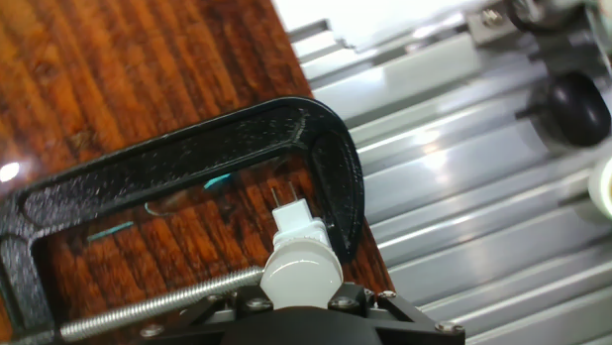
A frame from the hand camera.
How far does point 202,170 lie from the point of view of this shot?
34.8cm

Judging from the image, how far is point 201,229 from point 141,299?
7.5cm

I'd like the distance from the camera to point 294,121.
34.5cm

